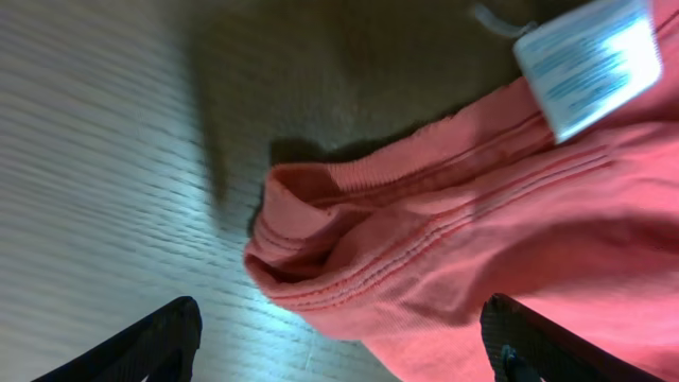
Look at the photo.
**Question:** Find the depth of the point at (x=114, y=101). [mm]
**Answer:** 100

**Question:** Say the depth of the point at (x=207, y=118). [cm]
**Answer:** 10.4

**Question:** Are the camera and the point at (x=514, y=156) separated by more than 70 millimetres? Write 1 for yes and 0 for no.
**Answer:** 1

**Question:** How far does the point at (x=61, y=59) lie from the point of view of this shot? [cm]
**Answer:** 9.4

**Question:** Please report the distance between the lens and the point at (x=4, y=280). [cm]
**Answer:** 12.2

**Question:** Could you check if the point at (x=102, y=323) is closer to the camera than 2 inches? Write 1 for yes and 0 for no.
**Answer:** 0

